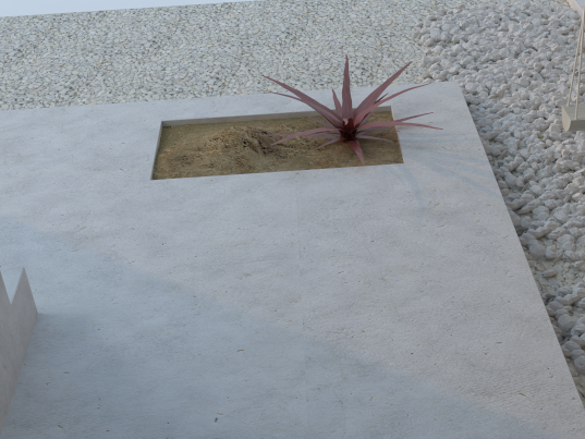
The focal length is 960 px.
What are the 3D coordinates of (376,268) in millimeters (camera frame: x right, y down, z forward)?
(285, 166, 3282)

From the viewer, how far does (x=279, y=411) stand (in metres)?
2.69

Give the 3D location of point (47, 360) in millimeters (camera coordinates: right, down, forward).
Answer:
(-757, 432, 2969)

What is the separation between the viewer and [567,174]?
391 centimetres

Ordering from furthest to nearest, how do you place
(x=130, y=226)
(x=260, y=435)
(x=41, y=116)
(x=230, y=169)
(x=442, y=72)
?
(x=442, y=72), (x=41, y=116), (x=230, y=169), (x=130, y=226), (x=260, y=435)

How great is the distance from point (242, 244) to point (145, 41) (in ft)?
8.00

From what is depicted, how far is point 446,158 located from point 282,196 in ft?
2.28

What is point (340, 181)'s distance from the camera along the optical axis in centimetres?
383

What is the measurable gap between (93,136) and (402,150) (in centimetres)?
135

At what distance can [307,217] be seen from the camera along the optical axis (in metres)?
3.61

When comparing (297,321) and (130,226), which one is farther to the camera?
(130,226)

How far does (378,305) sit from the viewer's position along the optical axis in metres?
3.10

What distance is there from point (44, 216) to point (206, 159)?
70cm

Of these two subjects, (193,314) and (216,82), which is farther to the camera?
(216,82)

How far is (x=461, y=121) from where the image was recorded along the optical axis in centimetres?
422

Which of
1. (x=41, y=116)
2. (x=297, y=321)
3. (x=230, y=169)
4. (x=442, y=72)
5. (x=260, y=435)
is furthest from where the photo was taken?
(x=442, y=72)

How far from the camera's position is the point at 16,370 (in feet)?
9.50

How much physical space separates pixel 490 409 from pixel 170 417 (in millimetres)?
906

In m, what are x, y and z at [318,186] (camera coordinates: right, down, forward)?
(0.10, -0.12, 3.80)

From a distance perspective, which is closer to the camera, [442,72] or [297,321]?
[297,321]

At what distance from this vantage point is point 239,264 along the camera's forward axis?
11.0 feet

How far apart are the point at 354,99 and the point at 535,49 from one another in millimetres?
1225

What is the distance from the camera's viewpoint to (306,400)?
272 cm
